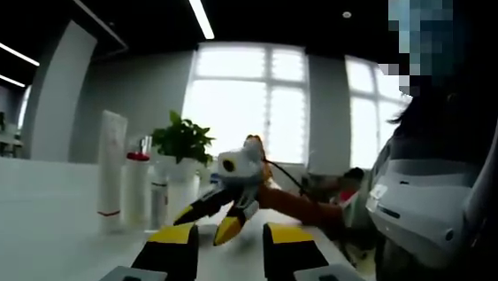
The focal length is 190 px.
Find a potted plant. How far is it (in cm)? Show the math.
Pixel: (184, 150)
Opposite edges: (161, 128), (205, 166)
Apparent size = sqrt((205 - 161)^2 + (166 - 128)^2) = 58 px
Real size ≈ 32.4 cm
Depth = focal length * real size / apparent size = 190 * 32.4 / 58 = 106.1 cm
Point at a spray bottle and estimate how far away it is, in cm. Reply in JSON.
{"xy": [137, 187], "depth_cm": 30.8}
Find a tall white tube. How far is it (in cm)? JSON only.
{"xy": [111, 170], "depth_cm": 24.1}
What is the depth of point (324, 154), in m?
2.237
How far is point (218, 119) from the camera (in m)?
2.535
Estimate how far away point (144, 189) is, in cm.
32.0
